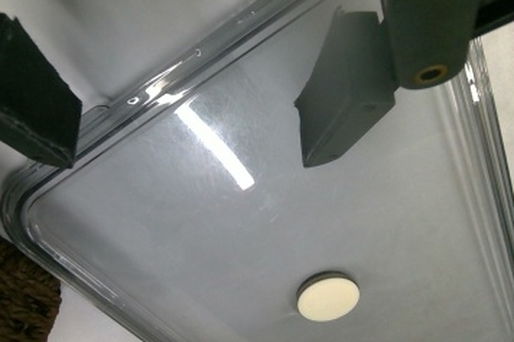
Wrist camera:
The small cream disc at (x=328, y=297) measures 0.04 m across.
